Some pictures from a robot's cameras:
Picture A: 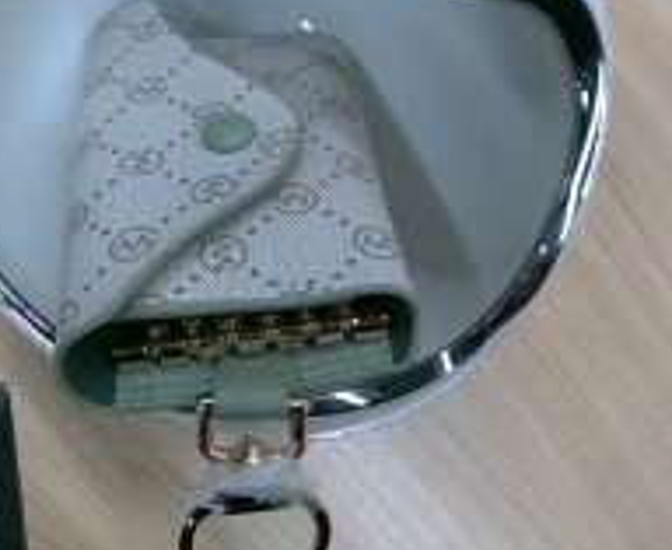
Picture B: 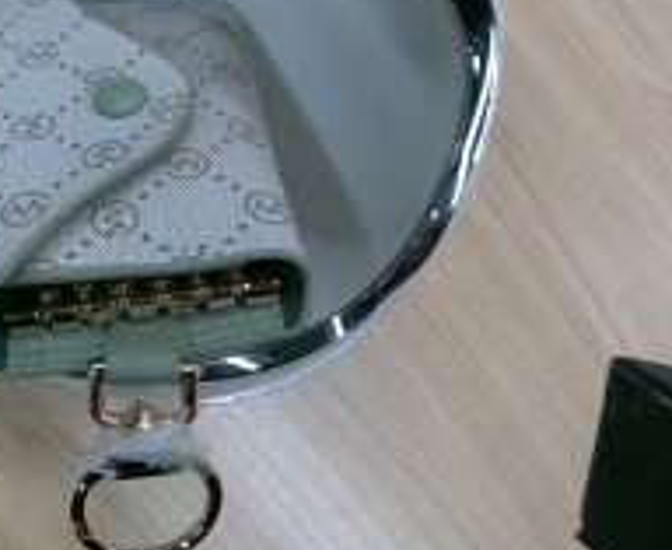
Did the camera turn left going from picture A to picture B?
No
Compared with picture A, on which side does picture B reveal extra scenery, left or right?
Right
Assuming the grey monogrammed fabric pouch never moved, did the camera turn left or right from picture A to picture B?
Right
